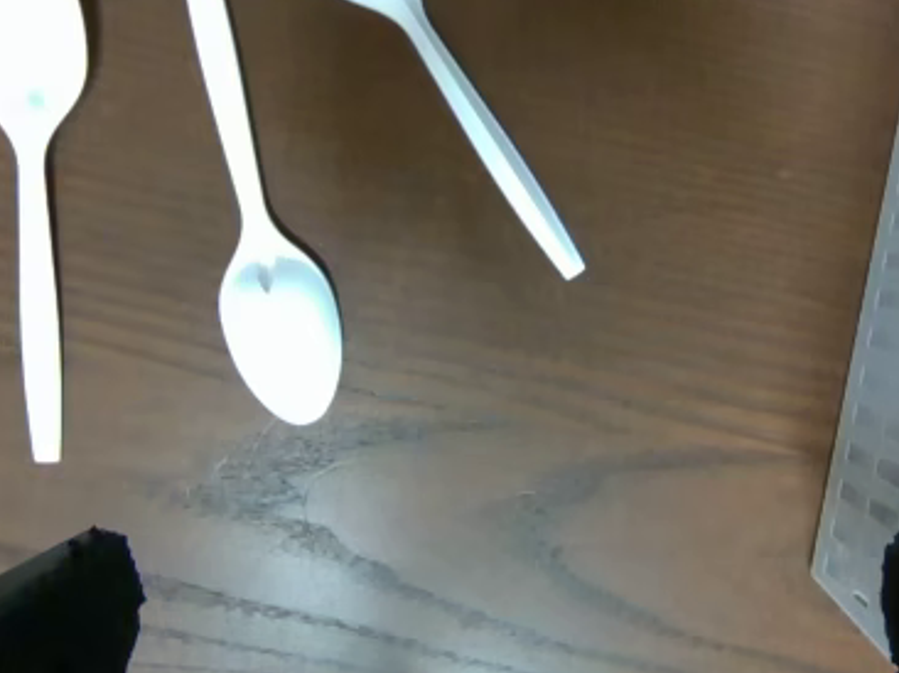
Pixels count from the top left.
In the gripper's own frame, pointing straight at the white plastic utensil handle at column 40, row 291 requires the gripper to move down.
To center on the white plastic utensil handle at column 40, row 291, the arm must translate left.
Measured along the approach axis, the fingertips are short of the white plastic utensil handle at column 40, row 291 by 16 cm.
